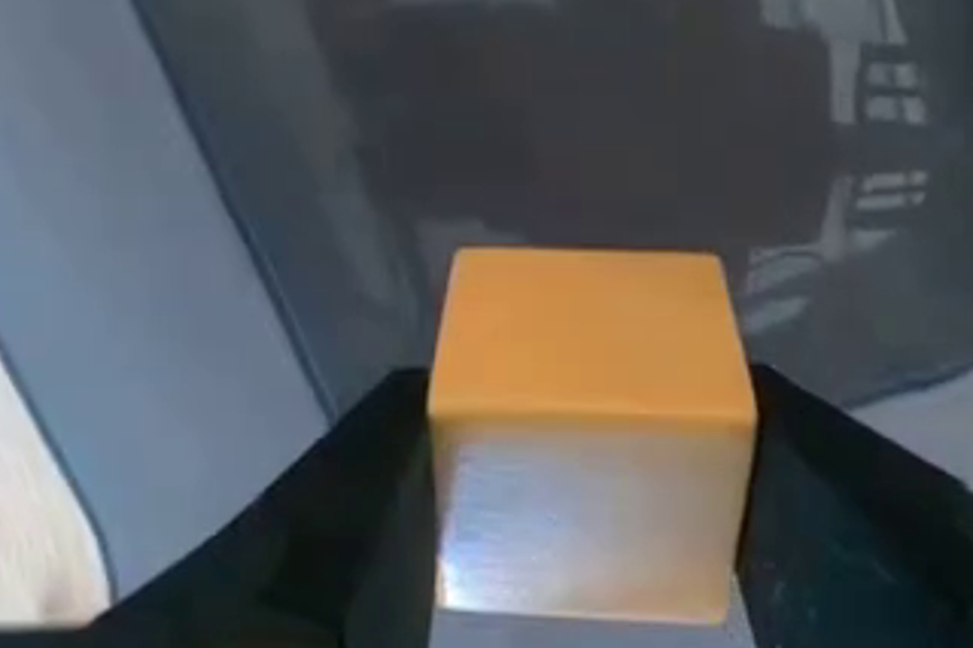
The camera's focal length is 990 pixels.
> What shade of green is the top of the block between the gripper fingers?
The top of the block isn't green; it's orange.
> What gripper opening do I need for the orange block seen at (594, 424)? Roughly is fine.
0.03m
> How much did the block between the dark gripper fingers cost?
The photo can't show what the block cost, so I can't tell.
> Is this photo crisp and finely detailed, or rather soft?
The photo is rather soft, with blurry edges and little fine detail.
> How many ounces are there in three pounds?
There are 48 ounces in three pounds.
